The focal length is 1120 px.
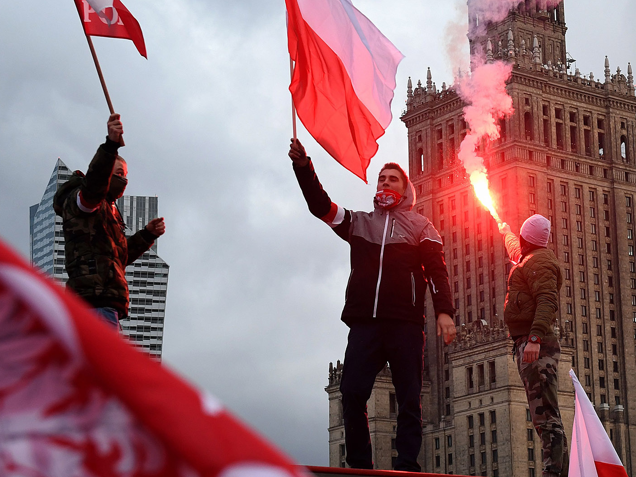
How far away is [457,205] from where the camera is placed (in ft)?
260

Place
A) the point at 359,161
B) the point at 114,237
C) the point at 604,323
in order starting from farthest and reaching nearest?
the point at 604,323, the point at 359,161, the point at 114,237

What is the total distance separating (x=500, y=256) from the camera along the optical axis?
259ft

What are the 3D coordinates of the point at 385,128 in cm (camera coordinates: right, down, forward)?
(51, -83, 845)

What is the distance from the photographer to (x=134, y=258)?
7589mm

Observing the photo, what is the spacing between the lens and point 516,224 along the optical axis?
75.9 m

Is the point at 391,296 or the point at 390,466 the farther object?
the point at 390,466

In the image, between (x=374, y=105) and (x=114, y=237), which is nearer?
(x=114, y=237)

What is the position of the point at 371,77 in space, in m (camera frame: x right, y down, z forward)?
(0.40, -1.22, 8.45)

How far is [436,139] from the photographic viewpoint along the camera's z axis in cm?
7822

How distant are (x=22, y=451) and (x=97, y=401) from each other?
0.10 metres

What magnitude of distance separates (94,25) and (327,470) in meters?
3.33

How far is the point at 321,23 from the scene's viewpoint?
816 cm

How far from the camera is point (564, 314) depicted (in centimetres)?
7756

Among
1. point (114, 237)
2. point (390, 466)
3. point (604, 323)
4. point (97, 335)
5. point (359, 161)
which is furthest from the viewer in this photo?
point (604, 323)

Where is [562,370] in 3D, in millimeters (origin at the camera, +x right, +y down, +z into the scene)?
(13712, 7381, 62982)

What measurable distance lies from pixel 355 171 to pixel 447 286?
1097mm

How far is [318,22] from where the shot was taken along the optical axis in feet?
26.7

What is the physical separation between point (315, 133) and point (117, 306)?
6.73 feet

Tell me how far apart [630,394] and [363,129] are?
241ft

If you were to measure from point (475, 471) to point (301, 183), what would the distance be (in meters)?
62.4

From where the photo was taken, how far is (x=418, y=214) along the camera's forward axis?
8.38 m

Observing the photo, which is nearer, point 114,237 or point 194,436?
point 194,436
